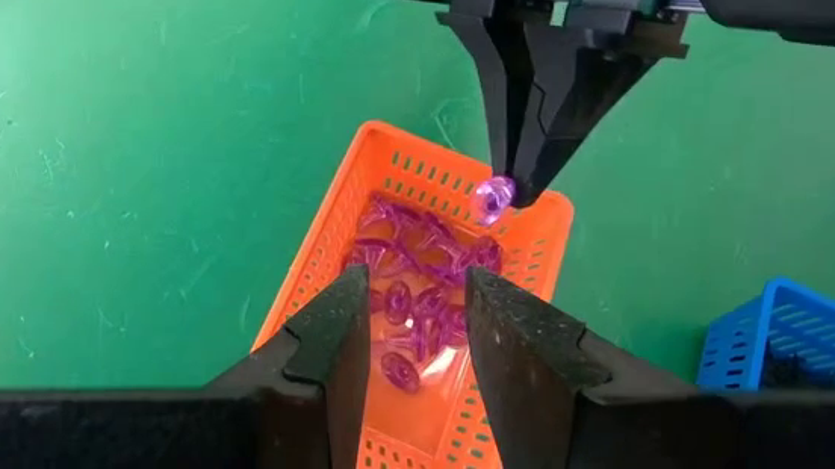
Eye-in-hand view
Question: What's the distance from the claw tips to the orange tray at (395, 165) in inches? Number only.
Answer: 6.3

